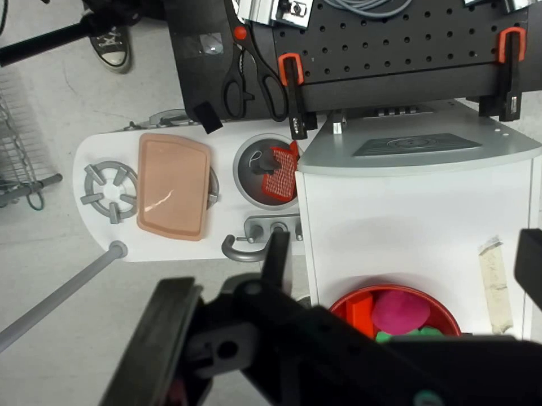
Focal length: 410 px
[INFO] straight-line distance the pink tray near [174, 186] to the white table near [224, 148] (m): 0.134
[INFO] the pink tray estimated length (m): 0.227
[INFO] the pink tray width, estimated (m): 0.156
[INFO] depth reading for the sink (m): 0.883
